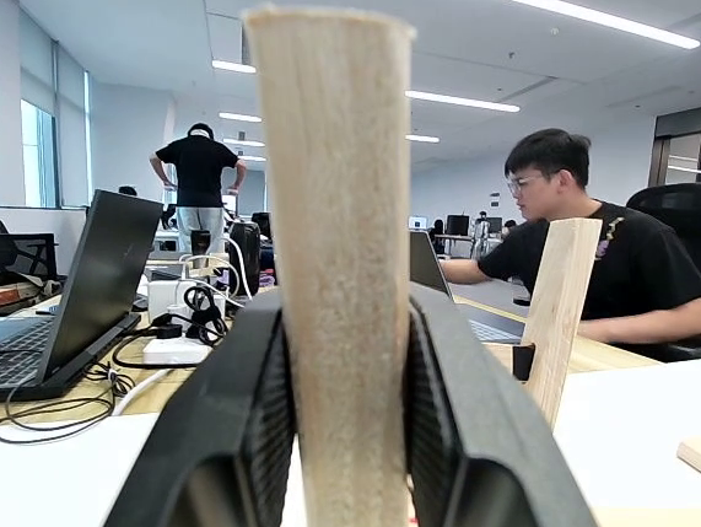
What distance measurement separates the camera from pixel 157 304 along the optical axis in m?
0.660

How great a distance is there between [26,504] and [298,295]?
12.52 inches

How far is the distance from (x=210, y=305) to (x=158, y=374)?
0.154 metres

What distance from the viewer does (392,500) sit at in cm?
7.7

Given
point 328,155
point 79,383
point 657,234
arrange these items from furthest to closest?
1. point 657,234
2. point 79,383
3. point 328,155

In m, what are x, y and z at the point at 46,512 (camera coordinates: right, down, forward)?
(-0.202, 0.166, 0.237)

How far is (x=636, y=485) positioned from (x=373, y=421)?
1.185 feet

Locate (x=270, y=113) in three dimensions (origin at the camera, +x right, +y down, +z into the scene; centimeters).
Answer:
(-1.3, -2.4, 6.1)

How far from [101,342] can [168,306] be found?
0.378 ft

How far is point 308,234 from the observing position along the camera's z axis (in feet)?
0.208

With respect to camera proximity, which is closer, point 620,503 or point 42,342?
point 620,503

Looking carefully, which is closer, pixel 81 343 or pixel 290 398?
pixel 290 398

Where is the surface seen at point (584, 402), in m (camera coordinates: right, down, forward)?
(0.288, 0.171, 0.450)

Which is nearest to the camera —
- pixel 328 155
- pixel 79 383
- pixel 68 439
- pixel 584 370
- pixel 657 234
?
pixel 328 155

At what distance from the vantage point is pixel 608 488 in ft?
0.970

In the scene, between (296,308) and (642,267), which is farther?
(642,267)

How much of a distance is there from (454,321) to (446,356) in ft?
0.036

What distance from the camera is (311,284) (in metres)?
0.065

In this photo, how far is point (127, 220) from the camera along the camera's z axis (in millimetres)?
560

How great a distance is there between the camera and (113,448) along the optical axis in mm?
311

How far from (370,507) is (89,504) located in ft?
0.902

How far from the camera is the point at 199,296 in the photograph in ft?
2.004

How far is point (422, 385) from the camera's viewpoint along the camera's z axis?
0.063 meters
